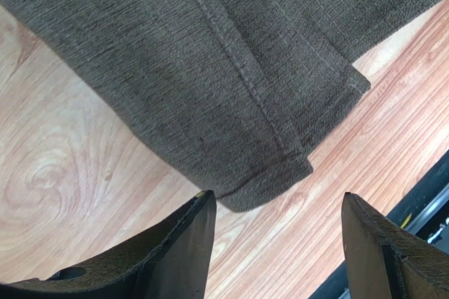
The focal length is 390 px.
**Question:** Please say whether the fabric located at (215, 56) lies to the right of the robot's hand. Reply YES or NO.
**Answer:** NO

**Question:** Teleop check — nudging the hand 4 inches forward, would it still be short of the fabric located at (215, 56)? Reply YES or NO.
**Answer:** NO

